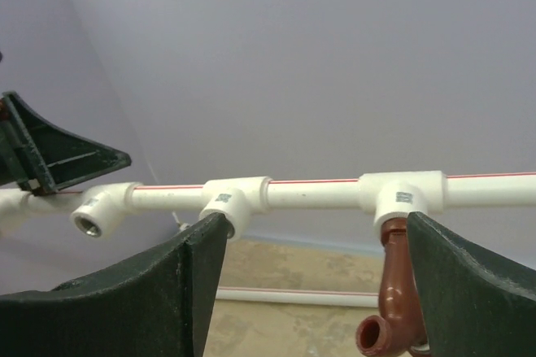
How far is the brown faucet @ (391, 332) from my fingertips? Reply in plain English.
0.079m away.
After a 0.044m push forward along its pointing axis, is the end effector still shy of the white tee fitting @ (97, 217)?
yes
Does the end effector need a leftward or rightward shift to align with the white tee fitting @ (97, 217)? Reply in plain English.
Left, judging by the image.
